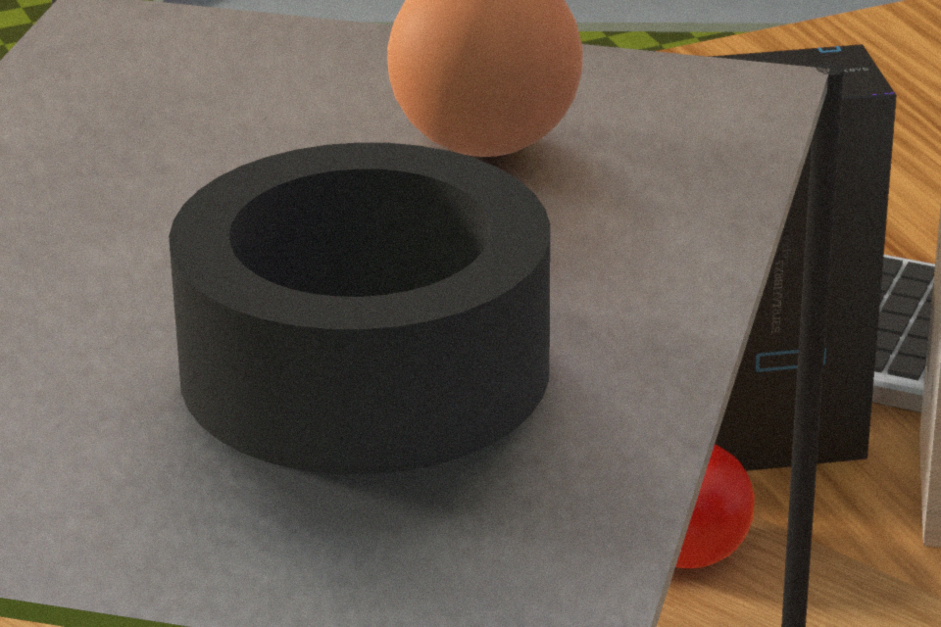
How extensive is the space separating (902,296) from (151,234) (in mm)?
642

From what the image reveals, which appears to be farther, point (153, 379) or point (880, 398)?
point (880, 398)

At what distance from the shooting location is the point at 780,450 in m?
1.302

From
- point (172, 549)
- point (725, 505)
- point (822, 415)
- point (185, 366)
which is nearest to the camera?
point (172, 549)

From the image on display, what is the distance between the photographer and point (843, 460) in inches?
51.64

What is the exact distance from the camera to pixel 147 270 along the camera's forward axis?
0.851 m

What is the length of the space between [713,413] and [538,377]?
5.2 centimetres

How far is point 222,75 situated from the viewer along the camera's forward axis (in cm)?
97.2

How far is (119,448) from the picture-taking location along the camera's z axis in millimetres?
764

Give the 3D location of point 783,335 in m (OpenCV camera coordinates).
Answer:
(0.149, 0.010, 1.268)

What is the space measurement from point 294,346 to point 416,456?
0.162 feet

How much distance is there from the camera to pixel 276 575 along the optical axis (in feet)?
2.332

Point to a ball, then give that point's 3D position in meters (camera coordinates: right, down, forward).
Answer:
(485,71), at (0.005, -0.080, 0.873)

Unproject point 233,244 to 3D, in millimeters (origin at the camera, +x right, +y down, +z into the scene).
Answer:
(-70, -20, 783)

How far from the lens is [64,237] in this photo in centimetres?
87.0

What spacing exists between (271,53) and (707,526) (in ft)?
1.127

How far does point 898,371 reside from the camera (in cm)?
135.2
